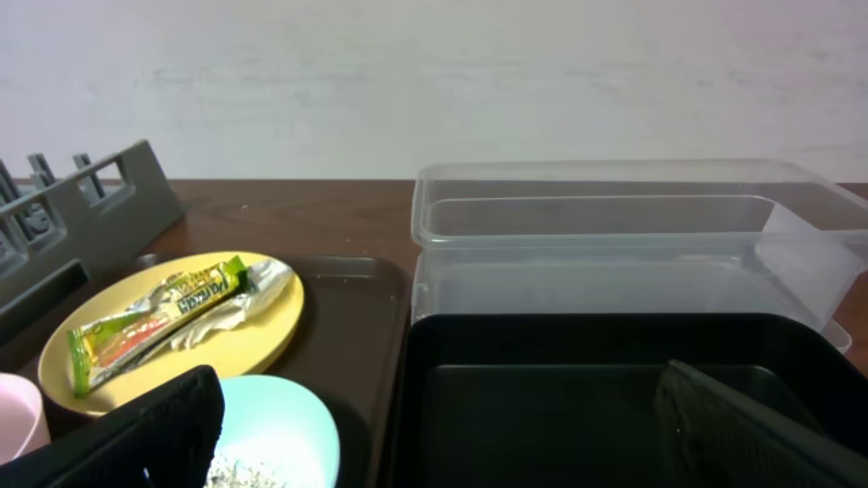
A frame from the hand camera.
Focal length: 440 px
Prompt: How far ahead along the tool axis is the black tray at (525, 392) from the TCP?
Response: 15.8 centimetres

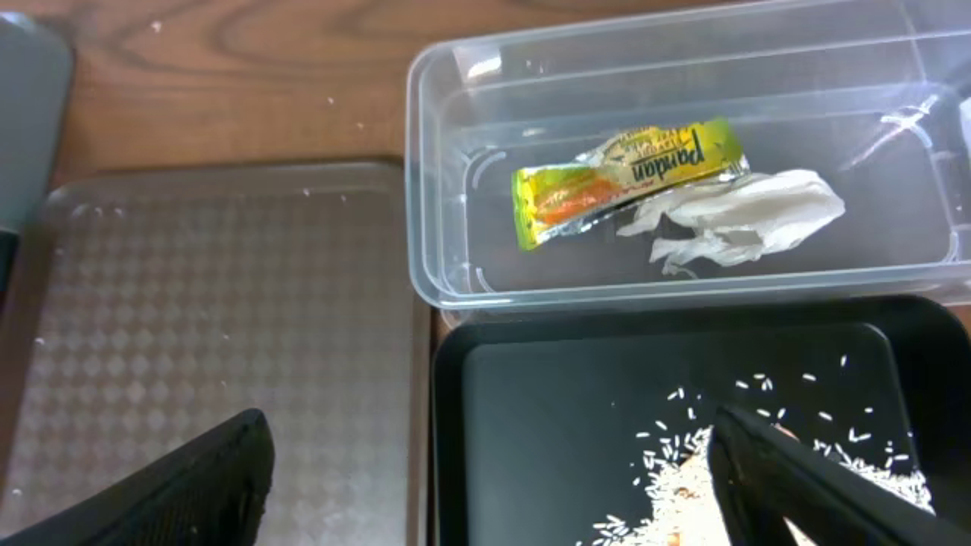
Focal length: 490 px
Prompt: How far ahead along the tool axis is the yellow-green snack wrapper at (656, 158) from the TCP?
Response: 21.7 centimetres

